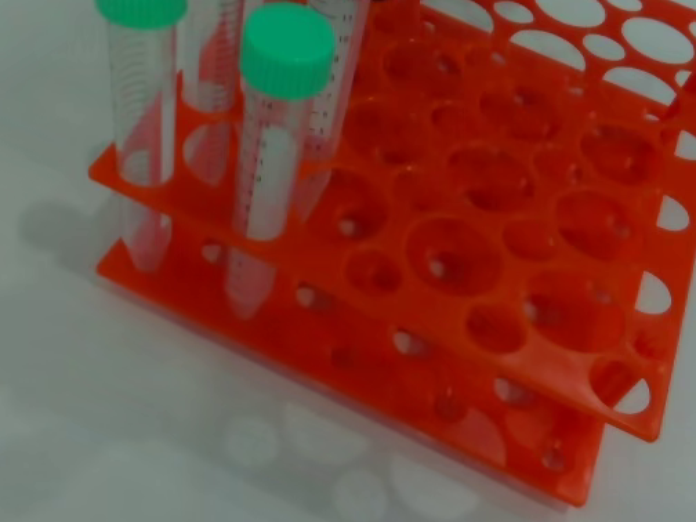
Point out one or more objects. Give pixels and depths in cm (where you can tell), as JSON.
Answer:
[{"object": "tubes", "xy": [140, 90], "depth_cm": 20.8}, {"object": "tube", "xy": [334, 39]}, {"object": "rack", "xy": [609, 391], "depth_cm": 23.0}]

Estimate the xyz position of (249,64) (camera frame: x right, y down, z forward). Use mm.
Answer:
(-21, -43, 183)

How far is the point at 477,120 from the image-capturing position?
278 millimetres

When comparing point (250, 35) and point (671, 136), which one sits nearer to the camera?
point (250, 35)

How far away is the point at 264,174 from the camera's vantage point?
8.28 inches

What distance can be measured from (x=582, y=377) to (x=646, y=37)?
26.0 centimetres

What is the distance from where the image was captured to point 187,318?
27.0cm

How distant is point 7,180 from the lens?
289 millimetres

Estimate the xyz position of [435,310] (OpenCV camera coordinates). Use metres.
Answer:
(0.024, 0.013, 0.227)

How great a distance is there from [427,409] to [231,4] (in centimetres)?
13.1

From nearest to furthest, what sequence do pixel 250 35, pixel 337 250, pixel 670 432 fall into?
pixel 250 35 → pixel 337 250 → pixel 670 432

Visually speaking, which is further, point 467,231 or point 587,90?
point 587,90

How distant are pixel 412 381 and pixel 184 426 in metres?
0.071

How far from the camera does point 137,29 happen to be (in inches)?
7.52

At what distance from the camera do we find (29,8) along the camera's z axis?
0.344 m

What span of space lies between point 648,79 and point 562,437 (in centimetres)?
20.1

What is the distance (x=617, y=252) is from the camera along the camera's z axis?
263mm

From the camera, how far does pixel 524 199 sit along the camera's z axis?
0.264 meters
